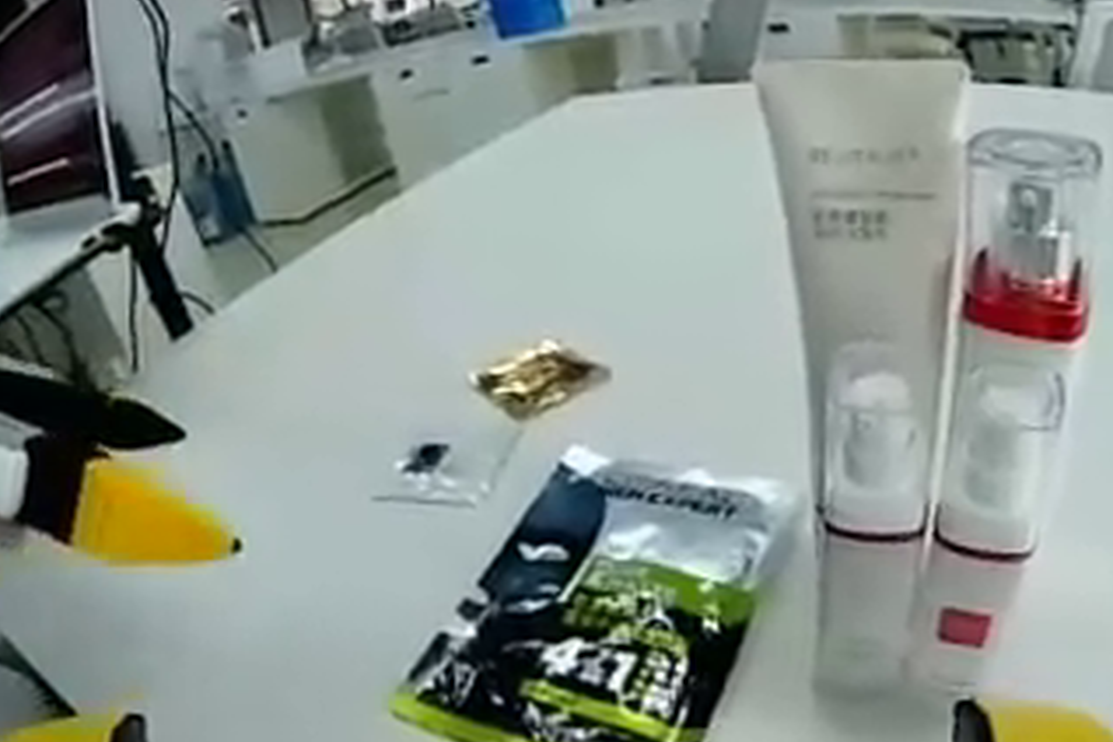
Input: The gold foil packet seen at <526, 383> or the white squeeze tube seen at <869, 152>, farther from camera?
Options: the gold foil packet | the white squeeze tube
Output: the gold foil packet
